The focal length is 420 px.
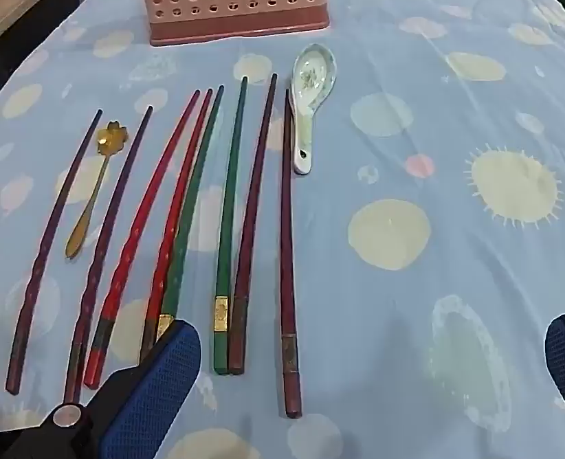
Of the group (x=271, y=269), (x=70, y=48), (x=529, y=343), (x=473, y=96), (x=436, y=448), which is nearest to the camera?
(x=436, y=448)

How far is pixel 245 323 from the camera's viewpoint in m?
0.209

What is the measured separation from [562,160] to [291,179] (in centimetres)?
19.1

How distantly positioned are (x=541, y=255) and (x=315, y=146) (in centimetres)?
16.1

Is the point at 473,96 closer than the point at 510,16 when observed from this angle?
Yes

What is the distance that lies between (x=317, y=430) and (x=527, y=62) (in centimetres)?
35.6

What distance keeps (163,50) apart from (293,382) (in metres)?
0.337

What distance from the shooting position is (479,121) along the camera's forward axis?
0.917 feet

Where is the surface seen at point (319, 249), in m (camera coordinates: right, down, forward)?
(0.020, 0.011, 0.233)

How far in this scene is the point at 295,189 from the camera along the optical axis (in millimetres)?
261

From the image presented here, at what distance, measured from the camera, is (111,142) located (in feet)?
0.996

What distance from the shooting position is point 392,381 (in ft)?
0.606

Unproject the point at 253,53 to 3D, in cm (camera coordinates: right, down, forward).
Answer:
(-3.0, -15.5, 35.9)

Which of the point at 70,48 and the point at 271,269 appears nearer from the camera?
the point at 271,269

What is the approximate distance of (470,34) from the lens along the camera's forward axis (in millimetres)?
360

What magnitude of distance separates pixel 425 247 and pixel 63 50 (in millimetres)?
450

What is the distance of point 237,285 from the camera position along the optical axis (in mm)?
223

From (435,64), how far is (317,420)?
0.293 metres

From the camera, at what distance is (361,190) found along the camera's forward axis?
25.4cm

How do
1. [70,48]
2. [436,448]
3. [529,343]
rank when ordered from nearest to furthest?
[436,448] < [529,343] < [70,48]

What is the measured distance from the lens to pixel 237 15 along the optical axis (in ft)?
1.219

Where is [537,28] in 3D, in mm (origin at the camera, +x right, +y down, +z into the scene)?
(272, -224, 369)

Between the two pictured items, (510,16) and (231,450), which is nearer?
(231,450)
